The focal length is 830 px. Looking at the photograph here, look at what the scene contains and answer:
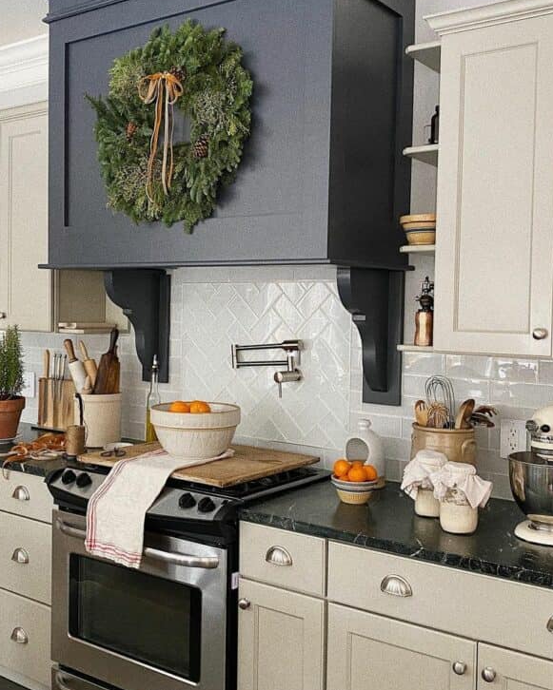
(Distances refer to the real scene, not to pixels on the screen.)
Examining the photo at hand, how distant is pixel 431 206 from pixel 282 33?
746mm

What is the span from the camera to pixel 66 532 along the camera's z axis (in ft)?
9.14

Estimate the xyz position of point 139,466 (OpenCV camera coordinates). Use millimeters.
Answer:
(-443, 391, 2660)

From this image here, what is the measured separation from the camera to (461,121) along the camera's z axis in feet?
7.65

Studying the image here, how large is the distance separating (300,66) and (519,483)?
1.35 metres

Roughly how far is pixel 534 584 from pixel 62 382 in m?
2.37

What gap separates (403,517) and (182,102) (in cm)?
146

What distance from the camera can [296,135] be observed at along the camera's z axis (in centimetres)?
248

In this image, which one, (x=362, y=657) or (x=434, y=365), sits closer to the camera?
(x=362, y=657)

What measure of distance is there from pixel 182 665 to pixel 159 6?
2.14m

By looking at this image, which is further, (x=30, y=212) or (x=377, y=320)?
(x=30, y=212)

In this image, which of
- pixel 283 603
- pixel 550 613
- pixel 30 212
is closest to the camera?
pixel 550 613

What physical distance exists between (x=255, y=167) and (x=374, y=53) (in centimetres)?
52

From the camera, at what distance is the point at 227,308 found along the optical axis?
127 inches

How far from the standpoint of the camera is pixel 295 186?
8.17 ft

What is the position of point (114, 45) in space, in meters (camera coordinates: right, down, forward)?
(-0.58, -1.07, 2.90)

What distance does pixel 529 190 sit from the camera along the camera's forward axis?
7.35 ft

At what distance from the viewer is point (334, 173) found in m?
2.43

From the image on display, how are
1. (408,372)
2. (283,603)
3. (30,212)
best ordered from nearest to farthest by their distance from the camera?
(283,603) → (408,372) → (30,212)

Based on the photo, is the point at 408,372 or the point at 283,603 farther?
the point at 408,372

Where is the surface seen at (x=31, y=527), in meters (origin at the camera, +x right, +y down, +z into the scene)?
(-0.91, 0.68, 3.07)

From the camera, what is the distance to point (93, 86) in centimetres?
297

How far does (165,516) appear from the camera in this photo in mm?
2478
